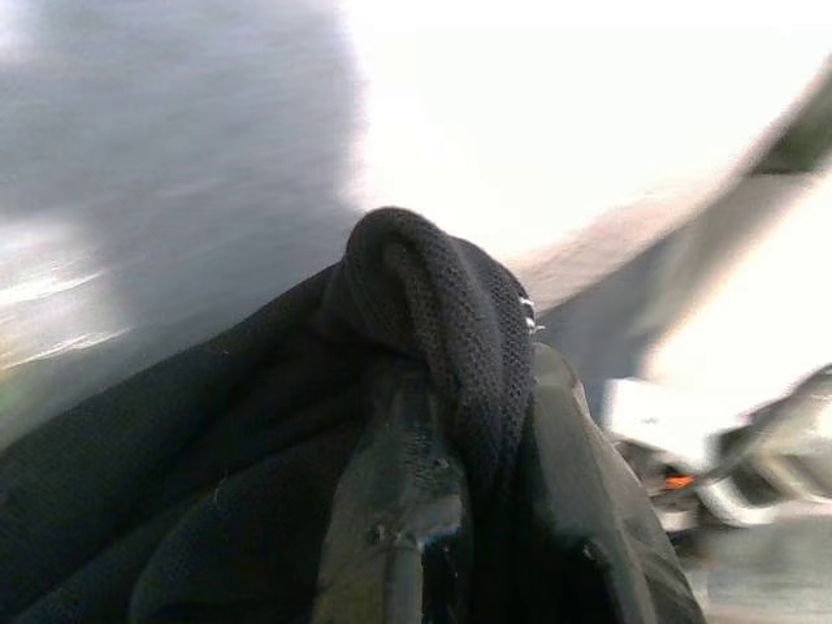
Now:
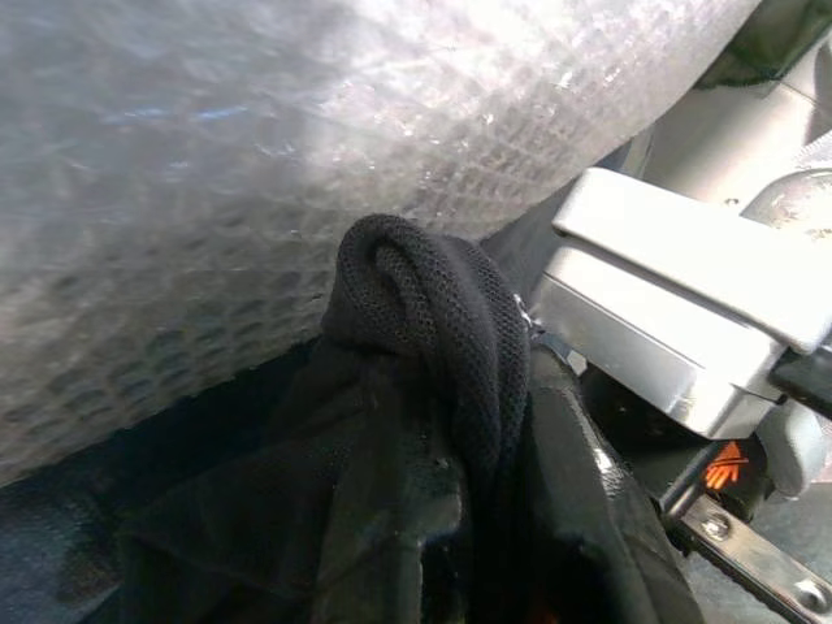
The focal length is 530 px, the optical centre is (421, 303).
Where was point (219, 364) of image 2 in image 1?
hidden
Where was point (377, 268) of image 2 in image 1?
on the gripper
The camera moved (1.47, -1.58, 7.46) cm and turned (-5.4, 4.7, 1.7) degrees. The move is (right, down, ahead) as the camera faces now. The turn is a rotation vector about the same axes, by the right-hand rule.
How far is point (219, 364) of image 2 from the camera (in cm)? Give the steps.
Same point in image 1: hidden, so can't triangulate
Depth by eye ~ 13.0 cm
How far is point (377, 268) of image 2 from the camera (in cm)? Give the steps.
Same point in image 1: it moves with the camera, so can't triangulate
Depth by eye ~ 8.2 cm
